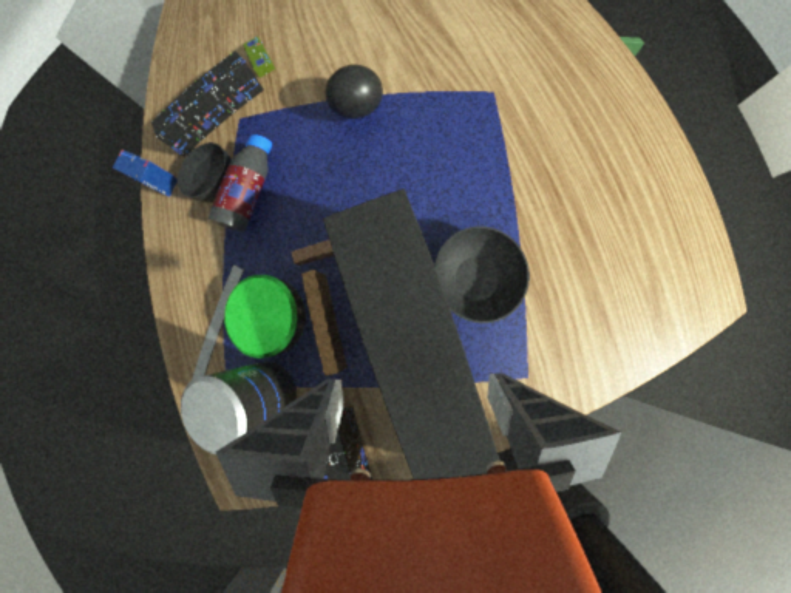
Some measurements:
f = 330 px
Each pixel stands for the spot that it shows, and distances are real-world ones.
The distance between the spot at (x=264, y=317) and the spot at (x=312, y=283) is 6 cm.
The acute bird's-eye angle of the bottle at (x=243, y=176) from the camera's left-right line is 73 deg.
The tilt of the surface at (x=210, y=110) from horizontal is 90 deg.
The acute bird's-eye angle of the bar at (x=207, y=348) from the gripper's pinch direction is 64 deg.
